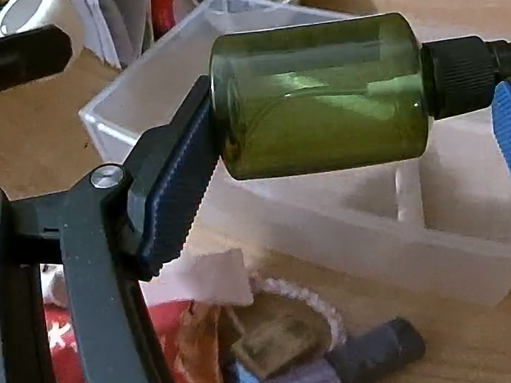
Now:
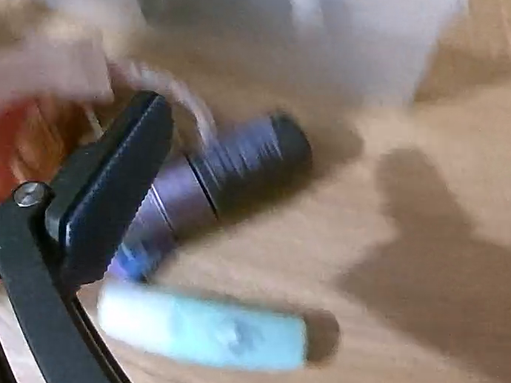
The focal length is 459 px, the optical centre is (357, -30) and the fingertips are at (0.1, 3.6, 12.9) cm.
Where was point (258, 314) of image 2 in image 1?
out of view
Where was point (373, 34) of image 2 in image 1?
[480, 262]
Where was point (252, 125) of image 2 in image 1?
[377, 330]
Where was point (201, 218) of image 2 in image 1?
out of view
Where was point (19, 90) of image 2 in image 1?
[172, 296]
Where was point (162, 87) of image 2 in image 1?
[295, 294]
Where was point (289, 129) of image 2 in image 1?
[407, 331]
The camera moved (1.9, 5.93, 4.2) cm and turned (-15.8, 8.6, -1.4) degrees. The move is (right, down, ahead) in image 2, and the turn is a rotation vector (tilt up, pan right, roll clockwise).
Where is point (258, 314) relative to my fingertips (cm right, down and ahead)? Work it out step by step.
In image 1: out of view, so can't triangulate
Depth by eye ~ 11.8 cm
Right of the camera ~ -3.3 cm
Down from the camera ~ 11.4 cm
Offset = (right, down, depth) - fingertips = (-3.3, 11.4, 11.8) - (0.1, 3.6, 12.9) = (-3.4, 7.8, -1.1) cm
Is that point where the fingertips would close? no
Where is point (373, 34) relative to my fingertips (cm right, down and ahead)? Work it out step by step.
In image 1: (480, 262)
Lens distortion: too large to triangulate
Depth by eye ~ 16.7 cm
Right of the camera = (x - centre x) * depth / focal length = (373 - 357) * 16.7 / 459 = 0.6 cm
Down from the camera = (y - centre y) * depth / focal length = (34 - (-30)) * 16.7 / 459 = 2.3 cm
Offset = (right, down, depth) - fingertips = (0.6, 2.3, 16.7) - (0.1, 3.6, 12.9) = (0.5, -1.3, 3.8) cm
Is that point where the fingertips would close? no
